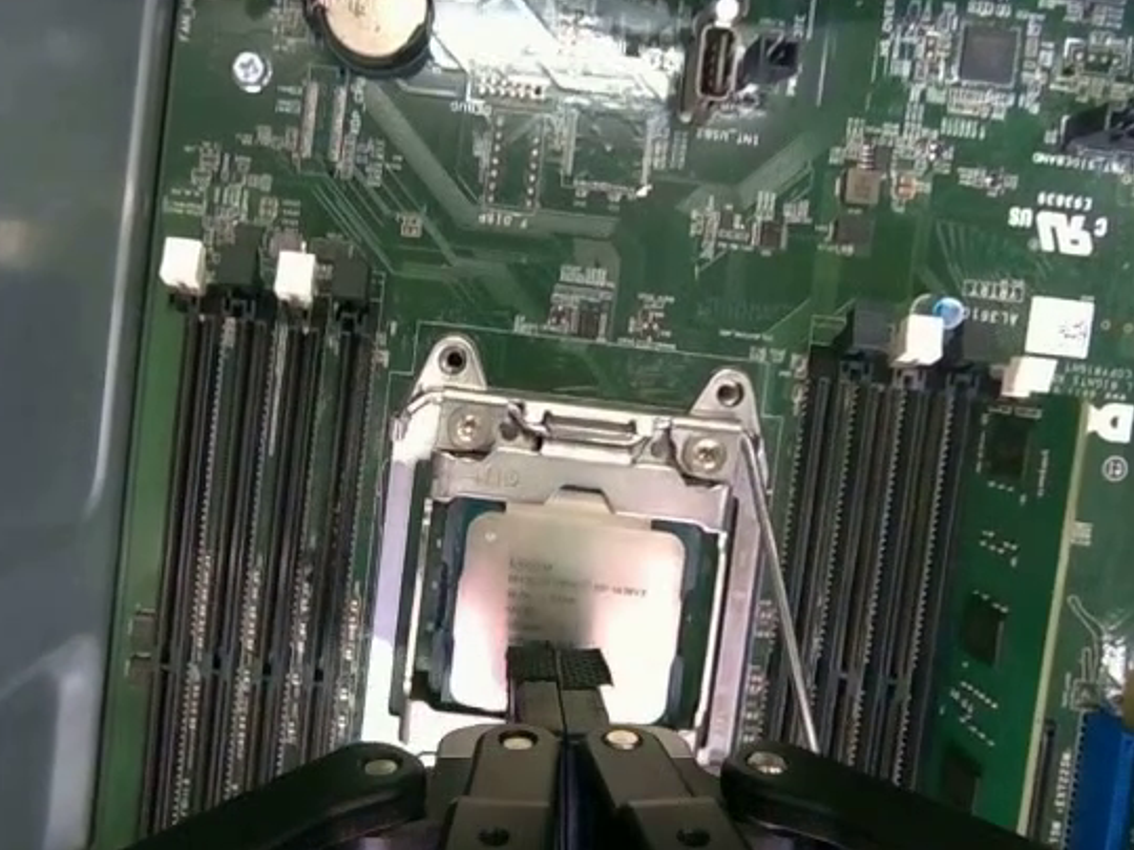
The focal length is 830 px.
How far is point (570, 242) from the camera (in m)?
0.17
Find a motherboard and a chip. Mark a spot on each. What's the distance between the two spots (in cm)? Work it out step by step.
Motherboard: pixel (691, 217), depth ≈ 16.9 cm
Chip: pixel (992, 49), depth ≈ 16.8 cm
Offset in the image plane ≈ 7.1 cm
Depth offset = 16.9 − 16.8 = 0.1 cm
Total distance = √(offset in the image plane² + depth offset²) = √(7.1² + 0.1²) = 7.1 cm
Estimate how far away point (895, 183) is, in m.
0.17
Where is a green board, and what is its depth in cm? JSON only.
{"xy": [530, 202], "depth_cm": 16.8}
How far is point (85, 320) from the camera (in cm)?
15.0
